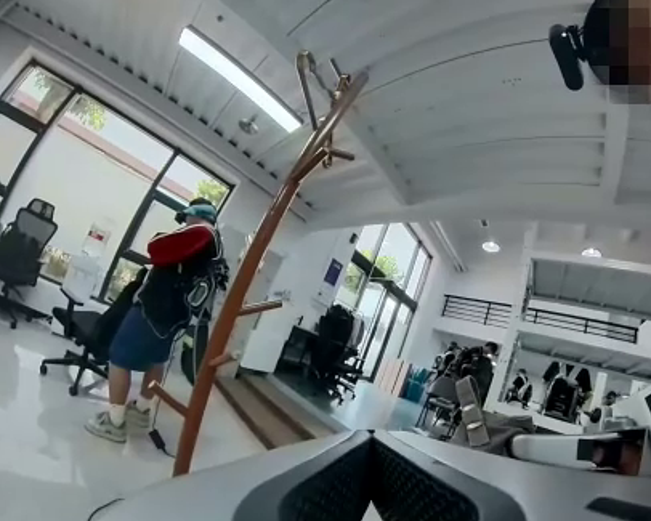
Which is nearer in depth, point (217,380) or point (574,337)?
point (574,337)
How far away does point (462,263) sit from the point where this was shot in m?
approximately 6.82 m
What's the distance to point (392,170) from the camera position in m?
approximately 2.41 m
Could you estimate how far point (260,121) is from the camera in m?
approximately 2.65 m
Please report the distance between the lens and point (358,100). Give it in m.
approximately 1.94 m
